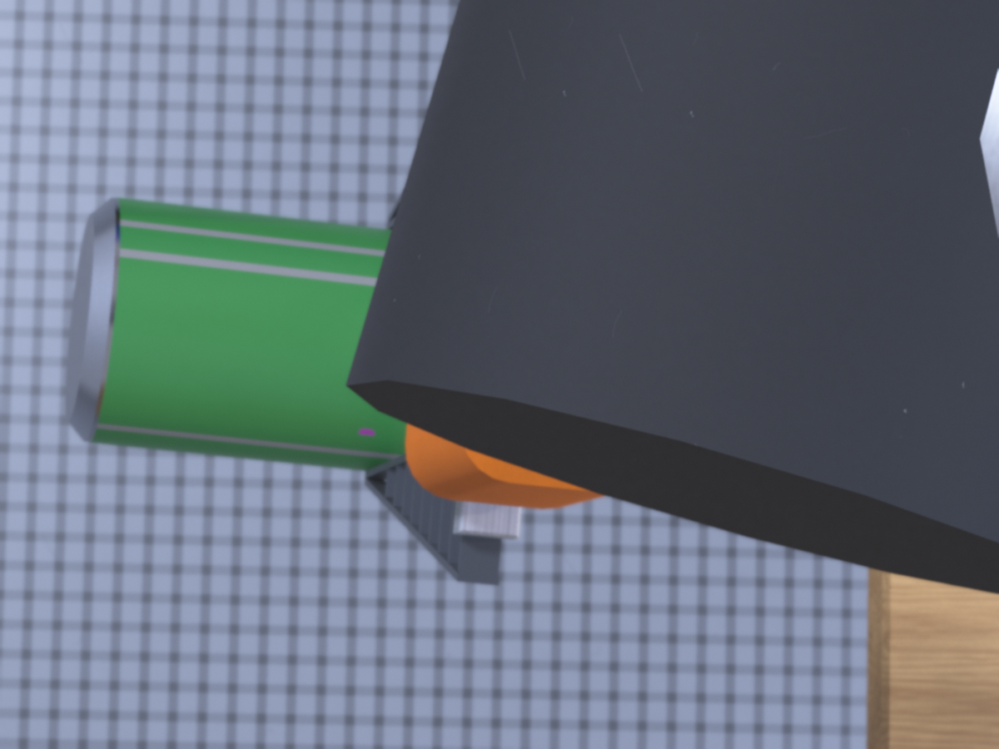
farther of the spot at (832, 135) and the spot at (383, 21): spot at (383, 21)
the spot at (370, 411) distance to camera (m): 0.7
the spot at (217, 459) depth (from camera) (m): 1.7
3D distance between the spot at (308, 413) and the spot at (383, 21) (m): 1.0
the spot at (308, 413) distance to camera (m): 0.7
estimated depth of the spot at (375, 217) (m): 1.7
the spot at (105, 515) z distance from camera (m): 1.7
